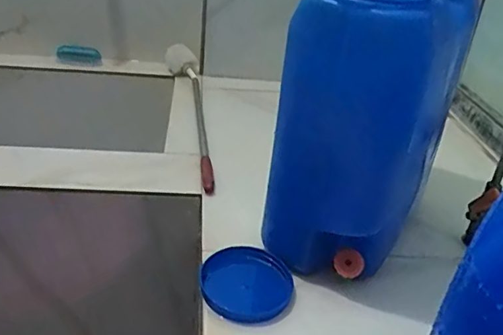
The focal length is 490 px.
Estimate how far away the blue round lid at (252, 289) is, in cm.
66.2
